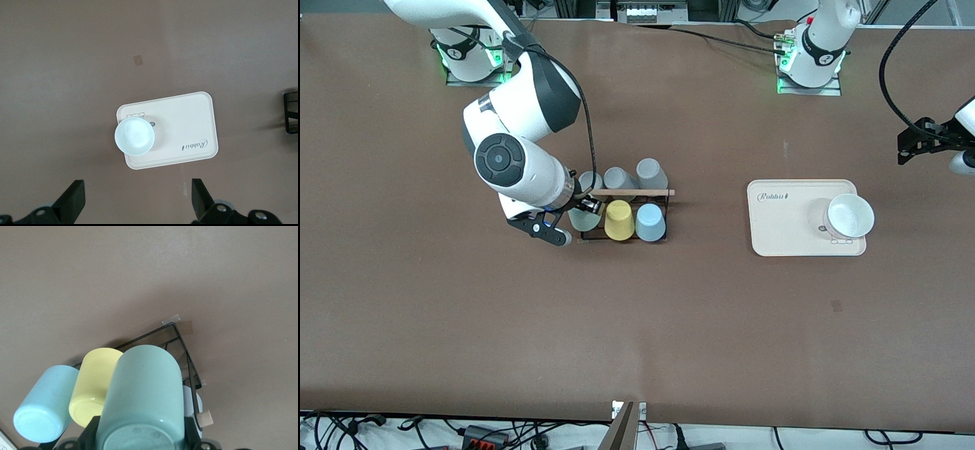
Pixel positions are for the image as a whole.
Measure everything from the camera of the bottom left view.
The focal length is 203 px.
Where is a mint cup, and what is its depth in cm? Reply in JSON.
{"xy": [141, 404], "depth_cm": 12.5}
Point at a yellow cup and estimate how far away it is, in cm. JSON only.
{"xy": [93, 383], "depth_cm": 22.5}
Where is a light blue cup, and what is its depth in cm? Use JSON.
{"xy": [44, 404], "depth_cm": 23.0}
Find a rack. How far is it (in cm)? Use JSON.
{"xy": [177, 338], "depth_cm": 34.7}
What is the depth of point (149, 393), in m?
0.134
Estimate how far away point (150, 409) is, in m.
0.122
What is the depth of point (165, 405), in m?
0.130
